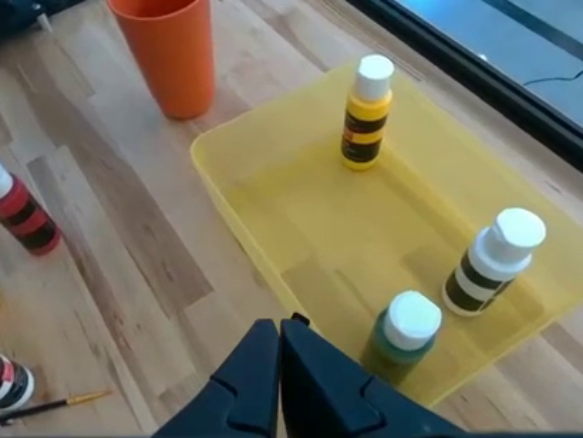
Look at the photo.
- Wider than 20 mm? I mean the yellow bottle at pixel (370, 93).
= Yep
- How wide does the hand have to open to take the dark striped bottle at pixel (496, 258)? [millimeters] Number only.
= 32
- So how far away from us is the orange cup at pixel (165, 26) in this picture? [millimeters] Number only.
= 362
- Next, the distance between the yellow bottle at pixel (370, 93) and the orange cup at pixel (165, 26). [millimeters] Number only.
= 168
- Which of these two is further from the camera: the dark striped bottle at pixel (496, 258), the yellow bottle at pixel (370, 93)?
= yellow bottle
